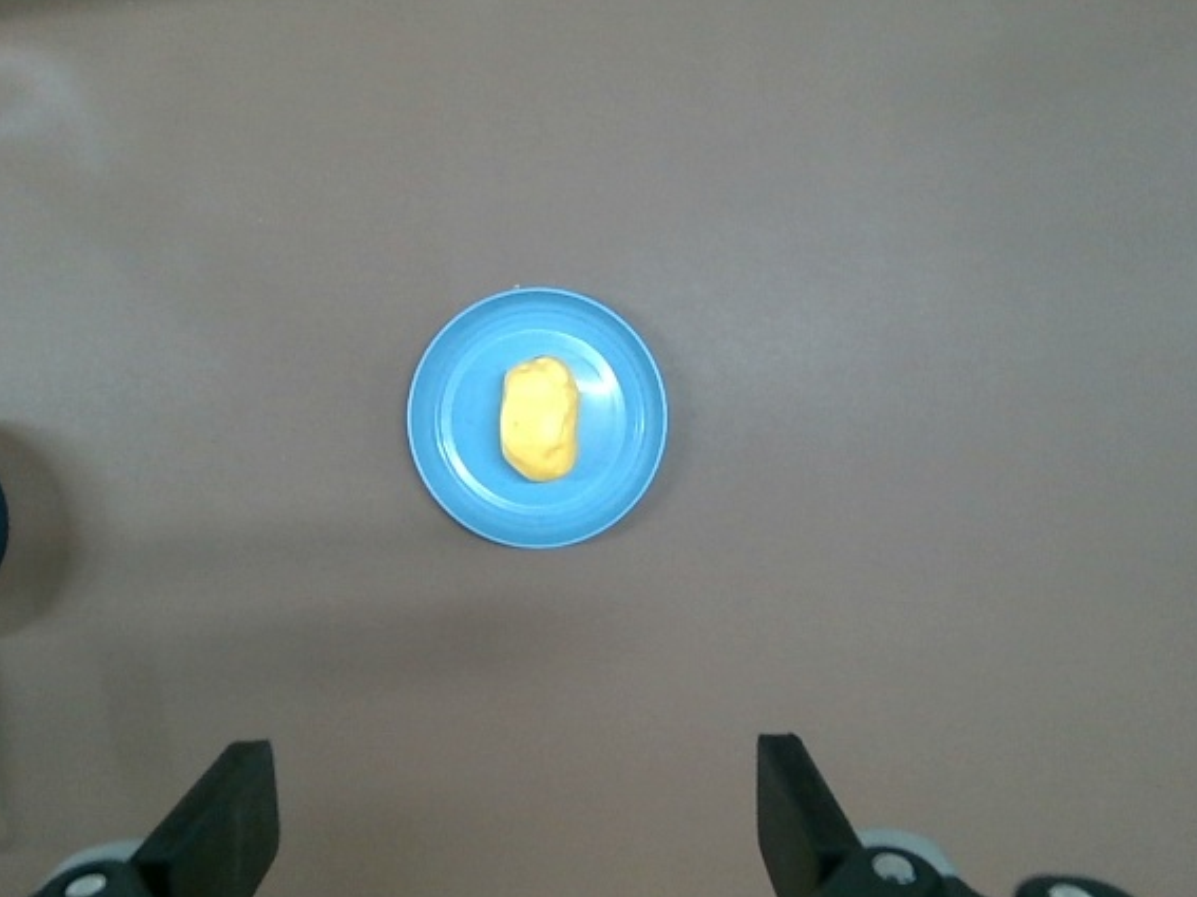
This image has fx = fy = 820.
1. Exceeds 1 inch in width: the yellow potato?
Yes.
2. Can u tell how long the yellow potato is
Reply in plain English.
Best guess, 3.5 inches.
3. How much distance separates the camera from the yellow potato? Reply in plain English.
Around 23.1 inches.
